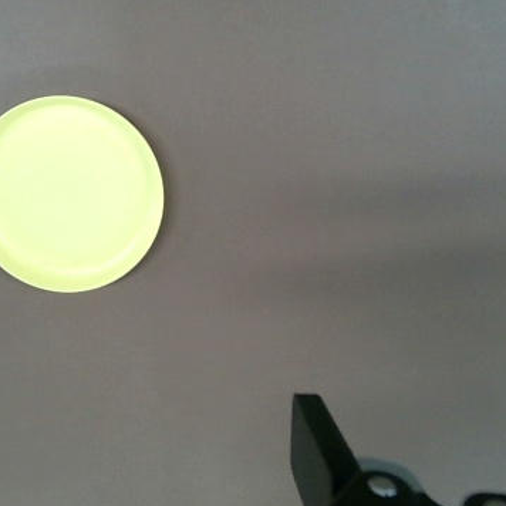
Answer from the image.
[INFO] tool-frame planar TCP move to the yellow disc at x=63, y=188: 4 inches to the left; 1 inch up
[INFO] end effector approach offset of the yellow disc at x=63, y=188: 15 inches
